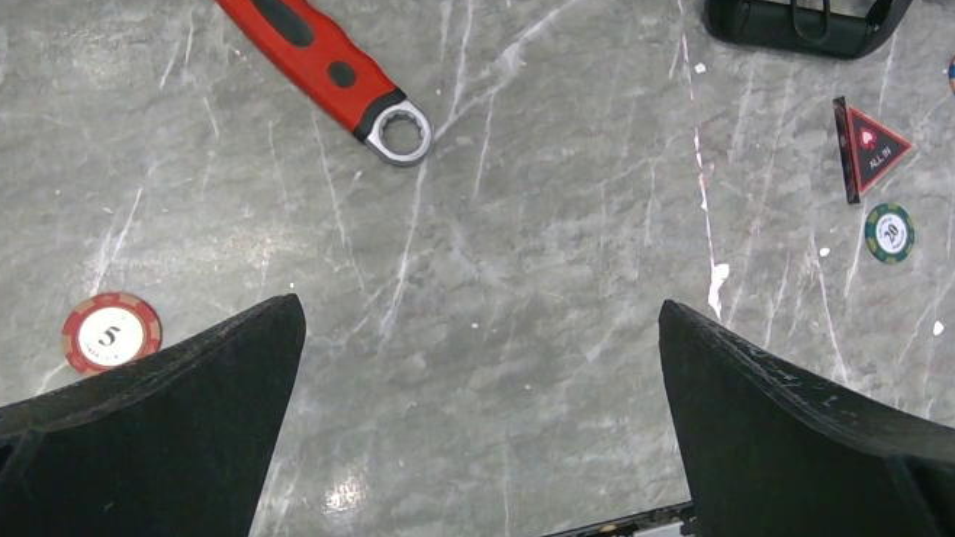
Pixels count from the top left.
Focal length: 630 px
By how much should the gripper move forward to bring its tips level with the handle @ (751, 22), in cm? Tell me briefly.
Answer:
It's 25.7 cm.
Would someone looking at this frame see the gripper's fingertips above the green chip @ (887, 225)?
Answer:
No.
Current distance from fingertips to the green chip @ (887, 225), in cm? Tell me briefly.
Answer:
The fingertips are 37.3 cm from the green chip @ (887, 225).
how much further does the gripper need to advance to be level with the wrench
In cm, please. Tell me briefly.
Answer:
Approximately 18.7 cm.
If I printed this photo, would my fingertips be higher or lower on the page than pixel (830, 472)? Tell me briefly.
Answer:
In the photo, the fingertips appear higher than pixel (830, 472).
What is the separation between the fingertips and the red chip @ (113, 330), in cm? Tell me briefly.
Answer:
Roughly 21.9 cm.
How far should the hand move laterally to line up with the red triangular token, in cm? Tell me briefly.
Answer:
24.8 cm right, more or less.
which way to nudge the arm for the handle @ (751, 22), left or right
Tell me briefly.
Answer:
I'm going with right.
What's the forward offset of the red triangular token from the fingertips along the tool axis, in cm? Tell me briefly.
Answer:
Around 22.6 cm to go.
